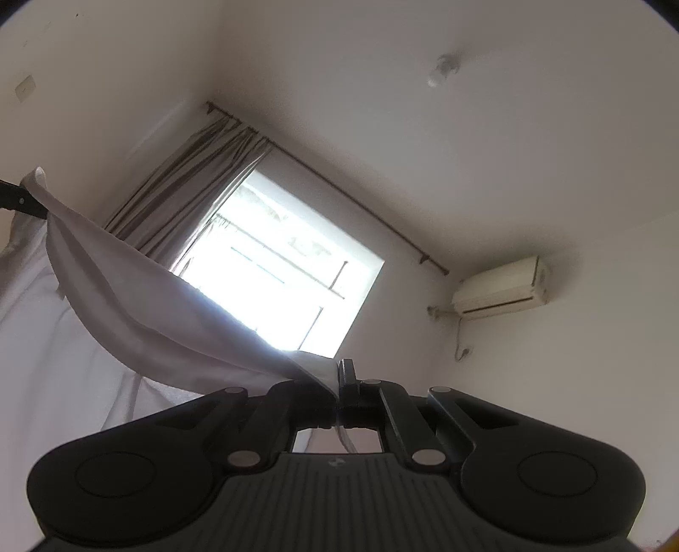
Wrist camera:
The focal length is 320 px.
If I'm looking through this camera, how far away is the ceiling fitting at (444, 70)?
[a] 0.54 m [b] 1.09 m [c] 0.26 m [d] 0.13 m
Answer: [b]
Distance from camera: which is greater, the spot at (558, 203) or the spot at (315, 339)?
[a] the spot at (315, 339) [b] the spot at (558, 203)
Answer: [a]
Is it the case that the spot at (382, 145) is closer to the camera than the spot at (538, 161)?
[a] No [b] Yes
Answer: [a]
